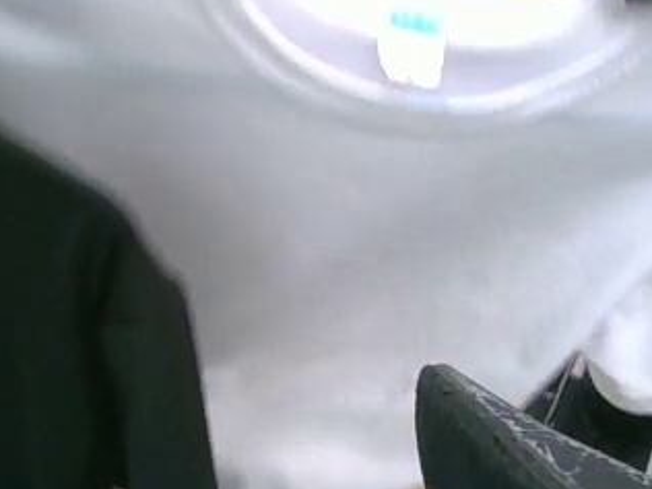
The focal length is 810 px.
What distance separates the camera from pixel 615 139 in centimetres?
36.1

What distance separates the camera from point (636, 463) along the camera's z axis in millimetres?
674

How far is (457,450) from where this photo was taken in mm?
123

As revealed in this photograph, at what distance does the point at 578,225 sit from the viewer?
1.290 ft

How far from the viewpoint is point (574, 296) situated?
15.97 inches

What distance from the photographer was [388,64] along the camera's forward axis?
0.319 metres

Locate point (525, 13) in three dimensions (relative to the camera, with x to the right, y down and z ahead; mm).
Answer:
(77, -91, 326)

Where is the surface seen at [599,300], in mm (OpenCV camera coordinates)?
(133, 27, 408)

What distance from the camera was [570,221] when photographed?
0.392 metres

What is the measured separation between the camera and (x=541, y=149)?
1.175ft

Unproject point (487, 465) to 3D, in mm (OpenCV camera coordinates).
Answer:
(21, 29, 109)

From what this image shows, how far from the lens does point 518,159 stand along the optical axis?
1.181 ft
